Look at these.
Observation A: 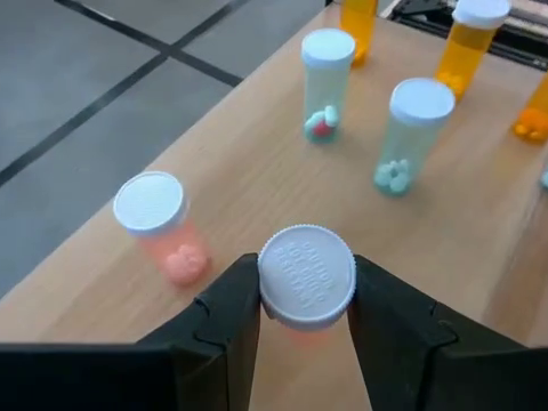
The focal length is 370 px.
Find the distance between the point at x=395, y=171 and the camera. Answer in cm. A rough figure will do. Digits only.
20
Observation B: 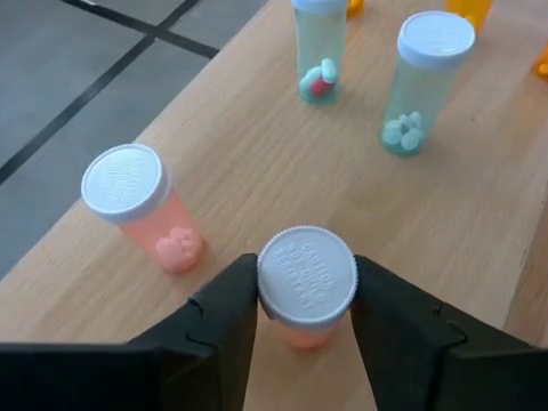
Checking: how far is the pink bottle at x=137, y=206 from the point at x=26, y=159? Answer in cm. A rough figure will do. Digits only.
172
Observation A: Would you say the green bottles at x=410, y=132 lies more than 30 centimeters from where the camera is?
no
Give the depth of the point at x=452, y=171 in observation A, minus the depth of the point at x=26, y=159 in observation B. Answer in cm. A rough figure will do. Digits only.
-130
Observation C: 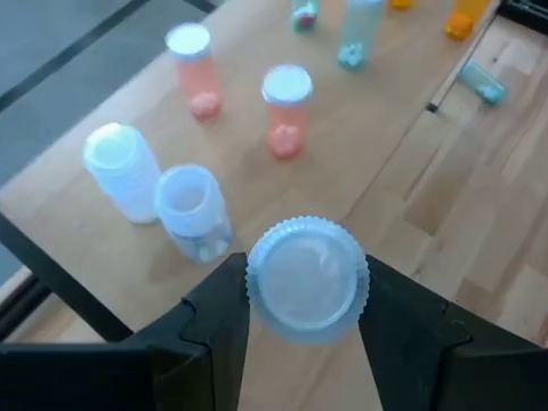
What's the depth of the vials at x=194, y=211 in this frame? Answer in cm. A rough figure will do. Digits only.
17
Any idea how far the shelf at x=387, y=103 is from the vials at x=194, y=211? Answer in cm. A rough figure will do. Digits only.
18
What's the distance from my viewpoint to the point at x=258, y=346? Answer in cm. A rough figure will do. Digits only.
34
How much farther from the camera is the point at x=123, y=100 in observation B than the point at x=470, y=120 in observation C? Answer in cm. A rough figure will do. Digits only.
119
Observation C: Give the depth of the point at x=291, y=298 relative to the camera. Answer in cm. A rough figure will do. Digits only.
9
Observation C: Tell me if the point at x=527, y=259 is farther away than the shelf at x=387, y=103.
yes
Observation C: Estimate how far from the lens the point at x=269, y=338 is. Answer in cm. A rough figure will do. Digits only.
34
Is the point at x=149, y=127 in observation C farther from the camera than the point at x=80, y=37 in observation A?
no
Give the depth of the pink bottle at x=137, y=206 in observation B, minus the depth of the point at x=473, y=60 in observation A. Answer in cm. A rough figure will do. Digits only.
-11
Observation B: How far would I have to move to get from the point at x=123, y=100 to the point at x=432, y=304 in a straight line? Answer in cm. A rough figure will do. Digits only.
178
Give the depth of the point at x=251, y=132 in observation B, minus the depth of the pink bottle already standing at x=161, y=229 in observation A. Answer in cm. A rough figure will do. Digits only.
6
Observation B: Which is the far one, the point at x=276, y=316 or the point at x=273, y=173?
point at x=273, y=173
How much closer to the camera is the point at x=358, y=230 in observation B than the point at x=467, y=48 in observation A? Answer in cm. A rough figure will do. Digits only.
5
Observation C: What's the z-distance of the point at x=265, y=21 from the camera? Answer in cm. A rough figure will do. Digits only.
31
